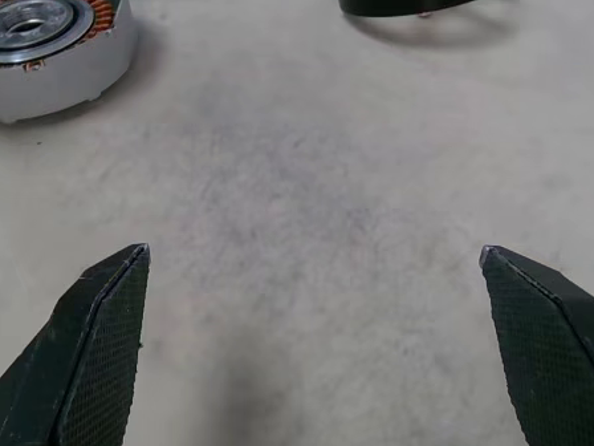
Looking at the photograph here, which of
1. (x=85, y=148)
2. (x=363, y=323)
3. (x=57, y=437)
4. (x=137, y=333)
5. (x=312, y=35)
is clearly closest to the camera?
(x=57, y=437)

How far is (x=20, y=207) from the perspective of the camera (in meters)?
0.175

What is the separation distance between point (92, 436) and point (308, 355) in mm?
77

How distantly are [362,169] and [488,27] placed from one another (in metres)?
0.115

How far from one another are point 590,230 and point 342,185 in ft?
0.250

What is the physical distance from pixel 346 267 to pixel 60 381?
0.341 ft

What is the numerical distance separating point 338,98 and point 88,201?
0.345ft

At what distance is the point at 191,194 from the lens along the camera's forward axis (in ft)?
0.588

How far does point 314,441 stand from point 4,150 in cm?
15.6

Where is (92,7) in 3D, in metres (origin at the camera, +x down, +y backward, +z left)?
(-0.098, -0.226, 0.093)

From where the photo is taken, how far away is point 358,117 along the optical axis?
0.204 metres

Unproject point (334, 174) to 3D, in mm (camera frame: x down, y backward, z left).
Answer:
(-17, -184, -13)

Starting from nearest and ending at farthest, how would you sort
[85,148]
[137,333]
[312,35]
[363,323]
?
[137,333]
[363,323]
[85,148]
[312,35]

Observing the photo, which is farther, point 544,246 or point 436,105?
point 436,105

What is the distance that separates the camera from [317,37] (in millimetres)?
244

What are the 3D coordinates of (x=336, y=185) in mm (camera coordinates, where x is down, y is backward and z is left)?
(-13, -181, -13)

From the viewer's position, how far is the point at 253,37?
0.245 meters

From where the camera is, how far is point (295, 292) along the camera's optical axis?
15.4 cm

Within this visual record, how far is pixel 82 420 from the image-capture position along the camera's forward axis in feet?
0.222

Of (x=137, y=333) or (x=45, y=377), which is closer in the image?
(x=45, y=377)

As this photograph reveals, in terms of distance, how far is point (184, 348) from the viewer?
5.58 inches

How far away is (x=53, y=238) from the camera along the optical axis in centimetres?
16.6
